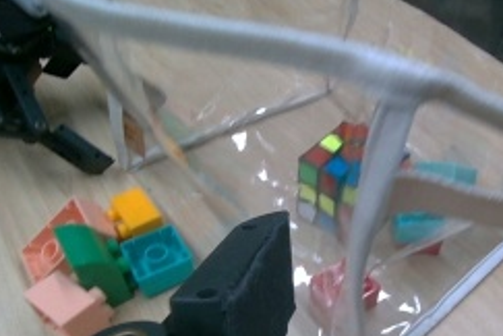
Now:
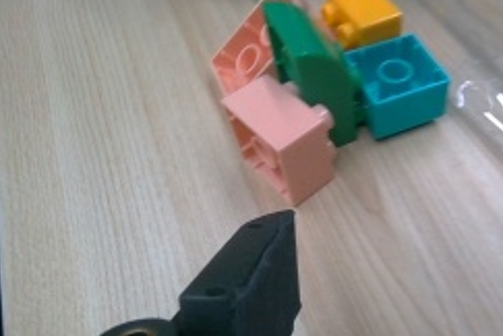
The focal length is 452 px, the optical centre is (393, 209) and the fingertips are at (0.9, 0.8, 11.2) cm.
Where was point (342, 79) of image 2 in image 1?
[113, 270]
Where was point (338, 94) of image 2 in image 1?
[110, 277]
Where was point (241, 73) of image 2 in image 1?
[45, 259]
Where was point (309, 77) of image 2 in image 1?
[85, 274]
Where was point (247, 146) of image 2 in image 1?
[44, 317]
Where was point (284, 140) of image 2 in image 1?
[66, 316]
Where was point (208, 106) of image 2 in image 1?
[17, 285]
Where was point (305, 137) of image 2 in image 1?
[83, 311]
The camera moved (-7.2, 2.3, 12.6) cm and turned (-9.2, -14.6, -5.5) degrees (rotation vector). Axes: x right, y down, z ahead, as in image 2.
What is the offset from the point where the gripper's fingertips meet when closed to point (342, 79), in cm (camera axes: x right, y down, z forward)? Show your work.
Same point in image 1: (113, 270)
Lens distortion: small
Without the rotation = (113, 270) rotated by (9.2, 14.6, 5.5) degrees = (253, 175)
Shift in y = 175 - 79 = 96 px
Pixels from centre = 175 - 209 = -34 px
Depth = (focal length * move down - pixels from centre * move ahead) / shift = (452 * 2.3 - (-34) * 12.6) / 96 = (1039.6 - (-428.4)) / 96 = 1468 / 96 = 15.3 cm
Right of the camera = (x - centre x) * depth / focal length = (342 - 393) * 15.3 / 452 = -1.7 cm
Down from the camera = (y - centre y) * depth / focal length = (79 - 209) * 15.3 / 452 = -4.4 cm
From the fingertips = (right, down, depth) - fingertips = (-1.7, -4.4, 15.3) - (0.9, 0.8, 11.2) = (-2.6, -5.2, 4.1) cm
If I closed now, would that point be between the fingertips? no
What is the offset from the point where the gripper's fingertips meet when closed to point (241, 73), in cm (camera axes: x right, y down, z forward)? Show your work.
Same point in image 1: (45, 259)
Lens distortion: small
Without the rotation = (45, 259) rotated by (9.2, 14.6, 5.5) degrees = (202, 160)
Shift in y = 160 - 73 = 87 px
Pixels from centre = 160 - 209 = -49 px
Depth = (focal length * move down - pixels from centre * move ahead) / shift = (452 * 2.3 - (-49) * 12.6) / 87 = (1039.6 - (-617.4)) / 87 = 1657 / 87 = 19.0 cm
Right of the camera = (x - centre x) * depth / focal length = (241 - 393) * 19.0 / 452 = -6.4 cm
Down from the camera = (y - centre y) * depth / focal length = (73 - 209) * 19.0 / 452 = -5.7 cm
From the fingertips = (right, down, depth) - fingertips = (-6.4, -5.7, 19.0) - (0.9, 0.8, 11.2) = (-7.3, -6.5, 7.8) cm
If I closed now, would that point be between the fingertips? no
